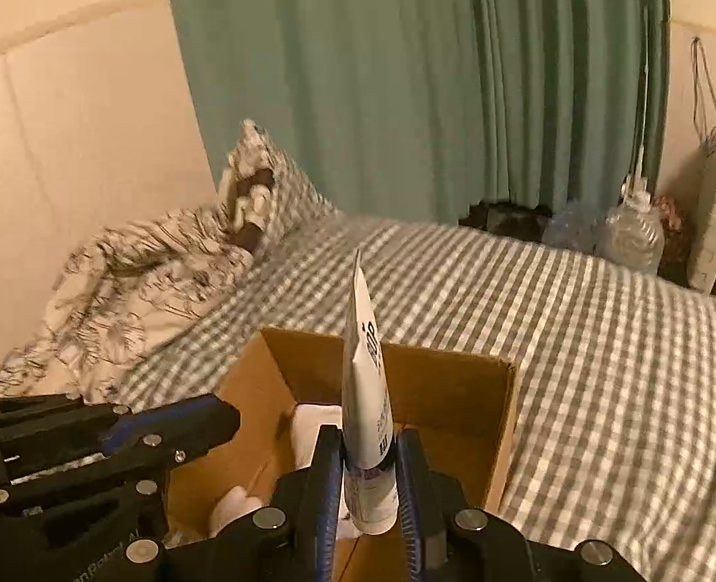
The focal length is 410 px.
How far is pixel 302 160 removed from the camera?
3.585 ft

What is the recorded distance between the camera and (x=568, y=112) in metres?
1.724

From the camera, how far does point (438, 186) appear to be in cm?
171.9

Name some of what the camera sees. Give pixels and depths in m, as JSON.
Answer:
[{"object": "white tube", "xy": [368, 412], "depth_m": 0.104}]

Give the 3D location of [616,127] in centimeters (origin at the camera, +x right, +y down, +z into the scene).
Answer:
(123.8, -82.8, 162.0)

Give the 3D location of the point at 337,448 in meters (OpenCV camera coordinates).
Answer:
(-0.006, 0.043, 0.109)

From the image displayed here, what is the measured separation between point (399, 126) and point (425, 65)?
0.311m

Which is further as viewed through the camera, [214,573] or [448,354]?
[448,354]

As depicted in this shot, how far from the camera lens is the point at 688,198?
1484mm

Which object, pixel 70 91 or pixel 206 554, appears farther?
pixel 70 91

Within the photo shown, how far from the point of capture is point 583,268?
50.6 cm

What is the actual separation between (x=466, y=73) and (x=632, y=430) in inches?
73.85

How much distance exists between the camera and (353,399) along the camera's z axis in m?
0.103

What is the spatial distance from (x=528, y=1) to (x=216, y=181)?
5.730ft

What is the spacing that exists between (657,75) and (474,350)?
6.164ft

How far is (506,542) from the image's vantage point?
0.064 m

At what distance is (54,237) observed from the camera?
536 millimetres

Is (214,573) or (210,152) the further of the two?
(210,152)
